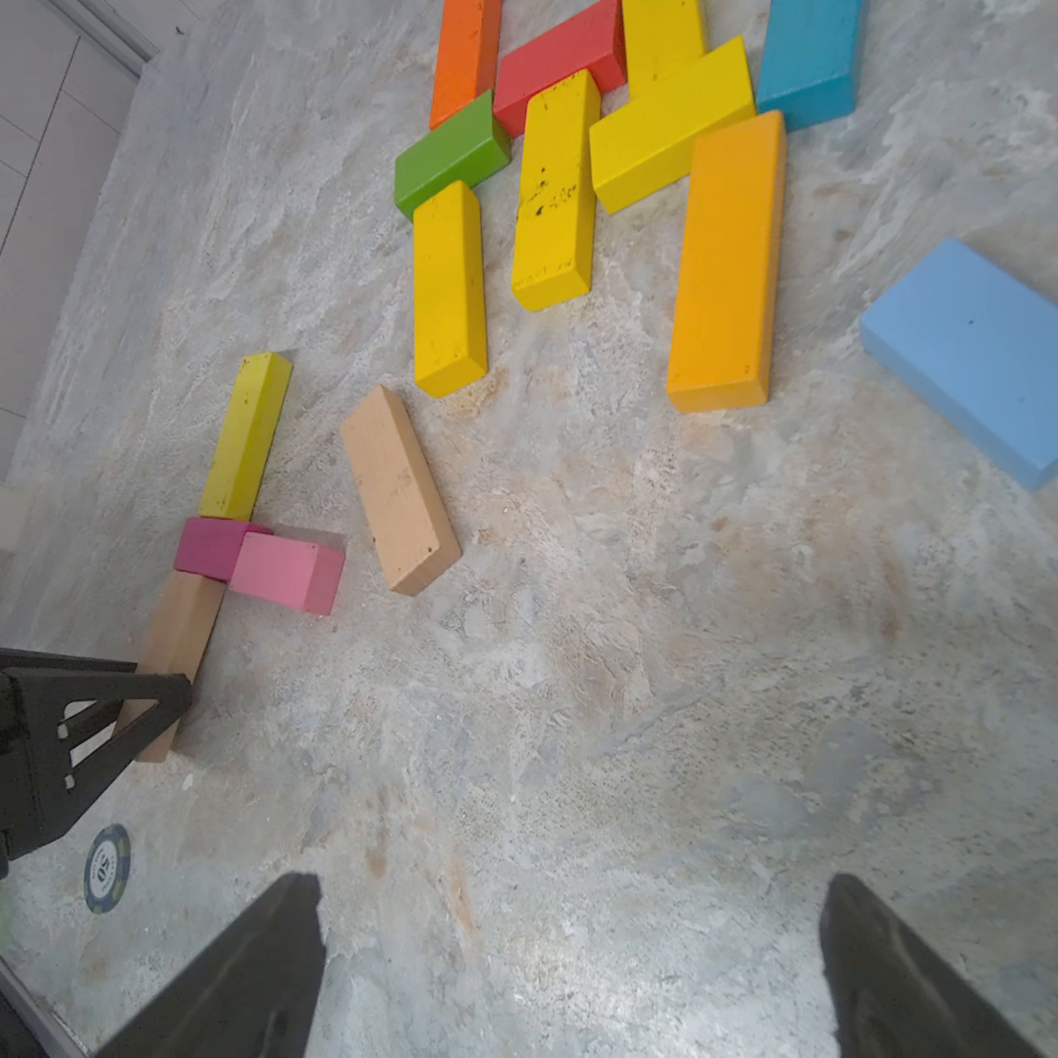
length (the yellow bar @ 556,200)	3.7 inches
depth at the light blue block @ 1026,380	5.6 inches
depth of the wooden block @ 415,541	9.3 inches
